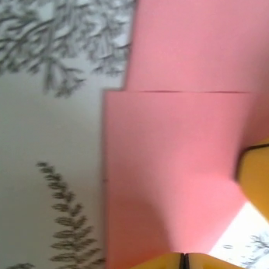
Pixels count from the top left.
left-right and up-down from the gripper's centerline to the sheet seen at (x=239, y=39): right: 1.6 cm and up: 6.4 cm
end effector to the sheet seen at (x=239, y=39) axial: 2.6 cm
